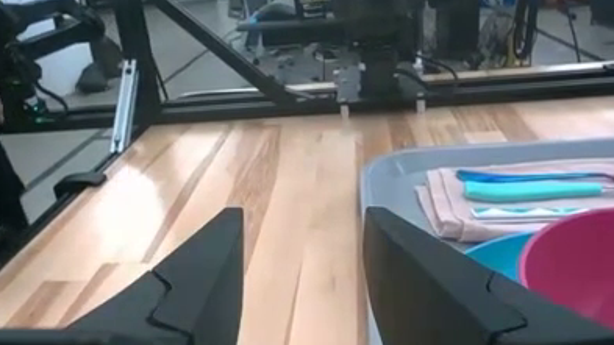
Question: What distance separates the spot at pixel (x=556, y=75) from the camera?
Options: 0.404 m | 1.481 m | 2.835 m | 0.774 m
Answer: 0.774 m

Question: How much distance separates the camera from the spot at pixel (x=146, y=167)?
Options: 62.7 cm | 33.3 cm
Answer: 62.7 cm

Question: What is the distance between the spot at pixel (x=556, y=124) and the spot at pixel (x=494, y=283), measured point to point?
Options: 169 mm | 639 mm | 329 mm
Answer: 639 mm

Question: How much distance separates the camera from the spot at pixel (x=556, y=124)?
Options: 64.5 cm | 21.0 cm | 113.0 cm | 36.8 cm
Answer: 64.5 cm

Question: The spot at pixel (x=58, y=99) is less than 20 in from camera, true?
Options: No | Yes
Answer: No

